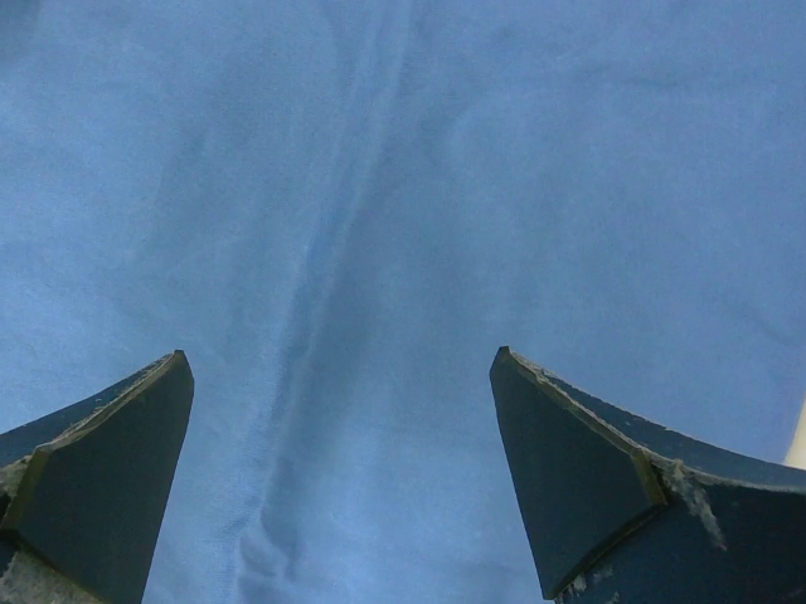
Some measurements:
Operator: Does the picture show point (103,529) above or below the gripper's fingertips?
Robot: below
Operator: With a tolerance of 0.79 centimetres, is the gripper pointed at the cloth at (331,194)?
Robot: no
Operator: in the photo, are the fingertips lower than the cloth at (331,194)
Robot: yes
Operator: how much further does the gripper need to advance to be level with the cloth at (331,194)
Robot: around 95 millimetres
